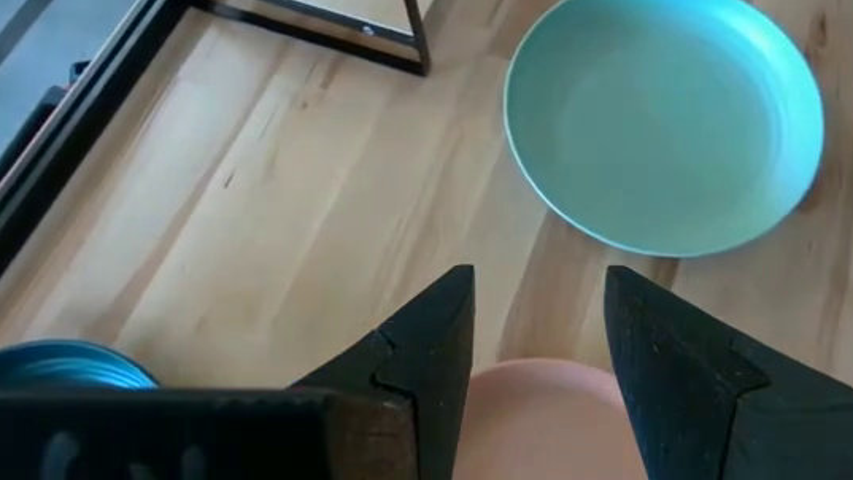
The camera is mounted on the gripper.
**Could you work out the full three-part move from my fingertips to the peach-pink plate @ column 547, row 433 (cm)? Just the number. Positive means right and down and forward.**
(2, 17, 13)

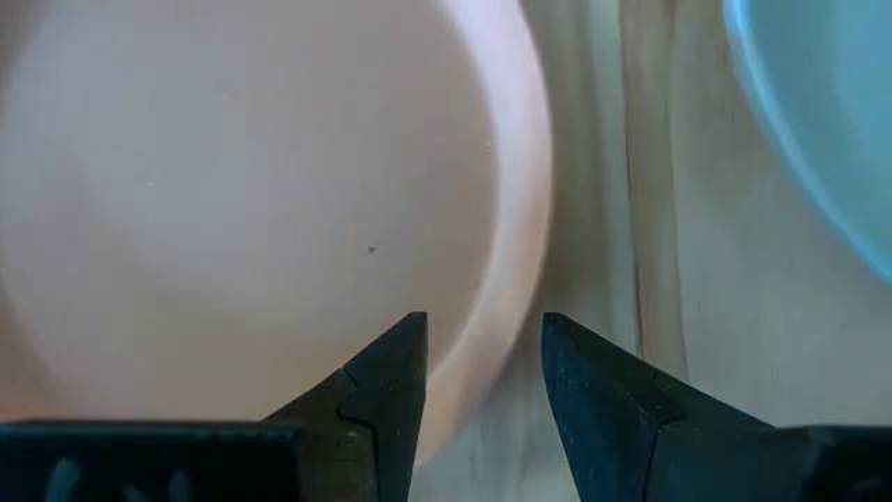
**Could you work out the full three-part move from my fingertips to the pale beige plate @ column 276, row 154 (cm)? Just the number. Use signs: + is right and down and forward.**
(-6, -4, 3)

